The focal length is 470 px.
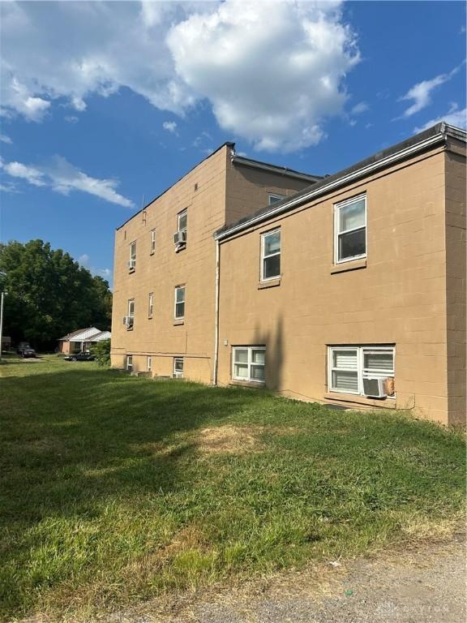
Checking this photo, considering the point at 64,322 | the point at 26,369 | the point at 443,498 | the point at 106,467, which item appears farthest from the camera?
the point at 64,322

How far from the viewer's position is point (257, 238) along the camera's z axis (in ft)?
39.1

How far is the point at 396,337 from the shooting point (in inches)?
309

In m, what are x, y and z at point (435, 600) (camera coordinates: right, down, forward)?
(1.23, 1.75, 2.87)

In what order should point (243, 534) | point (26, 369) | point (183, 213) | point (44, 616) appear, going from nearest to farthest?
point (44, 616) < point (243, 534) < point (183, 213) < point (26, 369)

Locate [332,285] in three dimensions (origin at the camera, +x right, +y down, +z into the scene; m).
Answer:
(1.95, -0.50, 9.28)

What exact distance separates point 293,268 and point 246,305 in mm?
2201

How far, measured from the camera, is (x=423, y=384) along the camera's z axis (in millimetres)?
7328

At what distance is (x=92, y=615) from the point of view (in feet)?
8.79

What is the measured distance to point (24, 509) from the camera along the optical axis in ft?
13.6

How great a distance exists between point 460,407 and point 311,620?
529 centimetres

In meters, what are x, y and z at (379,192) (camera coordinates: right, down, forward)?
(2.58, -2.10, 8.38)

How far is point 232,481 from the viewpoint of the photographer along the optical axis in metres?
4.77

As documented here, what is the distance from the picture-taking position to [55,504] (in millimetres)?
4246

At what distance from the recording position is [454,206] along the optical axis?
24.0ft

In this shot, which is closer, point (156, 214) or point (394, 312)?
point (394, 312)

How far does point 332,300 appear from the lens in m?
9.28

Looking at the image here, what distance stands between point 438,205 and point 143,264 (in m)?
14.8

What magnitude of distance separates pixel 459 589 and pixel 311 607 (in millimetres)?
998

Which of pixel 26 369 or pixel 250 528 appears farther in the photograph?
pixel 26 369

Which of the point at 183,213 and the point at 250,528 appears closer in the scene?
the point at 250,528

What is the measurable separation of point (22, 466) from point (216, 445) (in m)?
2.39

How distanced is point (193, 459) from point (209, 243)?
9522 mm
